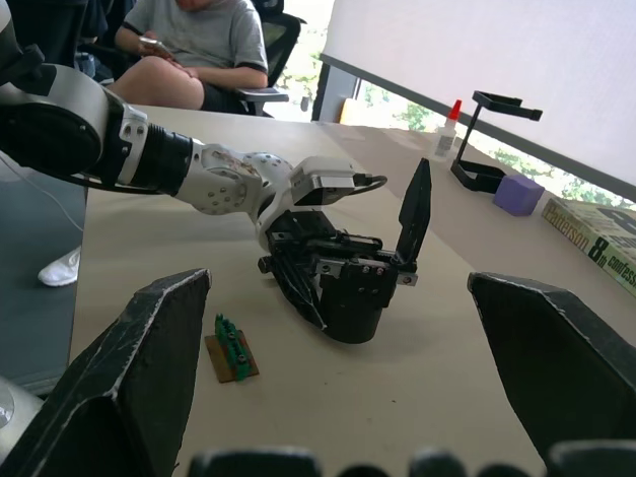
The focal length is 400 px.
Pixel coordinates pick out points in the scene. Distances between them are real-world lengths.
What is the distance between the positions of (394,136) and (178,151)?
0.61 m

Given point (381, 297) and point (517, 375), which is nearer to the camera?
point (517, 375)

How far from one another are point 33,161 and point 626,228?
70.3 cm

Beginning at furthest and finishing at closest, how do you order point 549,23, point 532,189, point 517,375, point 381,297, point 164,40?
point 164,40 > point 549,23 > point 532,189 > point 381,297 > point 517,375

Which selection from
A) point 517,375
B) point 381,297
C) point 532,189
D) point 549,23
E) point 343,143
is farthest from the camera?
point 549,23

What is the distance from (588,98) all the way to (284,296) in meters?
0.88

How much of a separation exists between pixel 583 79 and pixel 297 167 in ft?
2.81

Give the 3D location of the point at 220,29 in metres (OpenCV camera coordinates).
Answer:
(-0.338, -0.726, 1.383)

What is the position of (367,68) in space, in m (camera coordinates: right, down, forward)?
(0.183, -0.617, 1.447)

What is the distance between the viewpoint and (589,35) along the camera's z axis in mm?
847

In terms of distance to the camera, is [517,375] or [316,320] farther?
[316,320]

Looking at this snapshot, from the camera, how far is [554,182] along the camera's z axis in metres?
0.94

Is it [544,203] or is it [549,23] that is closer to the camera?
[544,203]

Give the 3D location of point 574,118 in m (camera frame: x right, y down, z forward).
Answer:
(0.570, -0.267, 0.875)

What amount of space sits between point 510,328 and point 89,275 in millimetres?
312

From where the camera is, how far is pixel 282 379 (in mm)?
265

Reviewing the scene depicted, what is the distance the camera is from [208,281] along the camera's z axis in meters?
0.10

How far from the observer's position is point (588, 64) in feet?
2.79

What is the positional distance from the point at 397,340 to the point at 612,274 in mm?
356

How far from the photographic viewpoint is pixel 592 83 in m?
0.85

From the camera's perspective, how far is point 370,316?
0.29m

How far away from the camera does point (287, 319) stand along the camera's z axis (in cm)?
31.5

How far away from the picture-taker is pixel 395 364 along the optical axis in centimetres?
29.7
